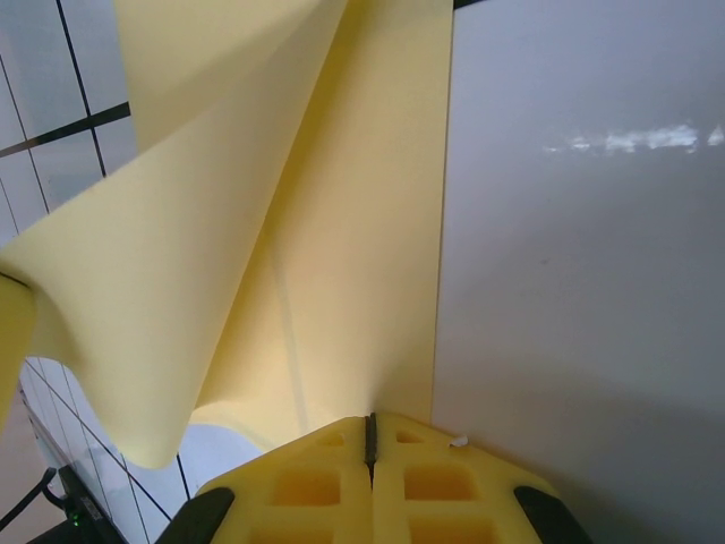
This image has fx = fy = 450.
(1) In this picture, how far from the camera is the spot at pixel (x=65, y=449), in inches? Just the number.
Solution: 18.2
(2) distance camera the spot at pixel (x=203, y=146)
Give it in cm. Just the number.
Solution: 7.4
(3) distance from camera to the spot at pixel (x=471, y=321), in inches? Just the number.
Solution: 2.8
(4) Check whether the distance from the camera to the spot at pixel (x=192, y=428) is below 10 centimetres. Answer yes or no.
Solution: no
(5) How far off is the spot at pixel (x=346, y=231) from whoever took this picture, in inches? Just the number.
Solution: 3.3
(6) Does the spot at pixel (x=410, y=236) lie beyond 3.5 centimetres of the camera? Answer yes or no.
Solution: yes
